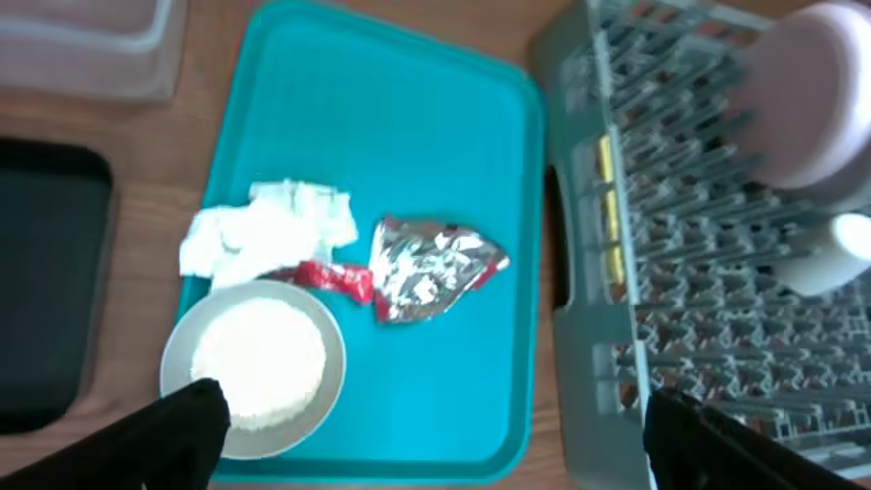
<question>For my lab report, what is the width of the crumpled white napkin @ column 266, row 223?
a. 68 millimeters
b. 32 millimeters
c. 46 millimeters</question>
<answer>a</answer>
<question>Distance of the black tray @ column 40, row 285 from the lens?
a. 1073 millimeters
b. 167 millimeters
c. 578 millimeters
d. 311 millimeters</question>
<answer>d</answer>
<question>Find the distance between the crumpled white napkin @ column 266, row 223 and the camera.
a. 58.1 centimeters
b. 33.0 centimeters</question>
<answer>b</answer>
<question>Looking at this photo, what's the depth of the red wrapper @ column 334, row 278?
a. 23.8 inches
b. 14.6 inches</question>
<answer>b</answer>
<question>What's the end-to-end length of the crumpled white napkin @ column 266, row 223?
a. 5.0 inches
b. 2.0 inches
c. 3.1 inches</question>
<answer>a</answer>
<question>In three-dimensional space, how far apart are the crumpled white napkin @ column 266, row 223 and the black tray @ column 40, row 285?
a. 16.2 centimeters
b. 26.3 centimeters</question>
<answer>a</answer>
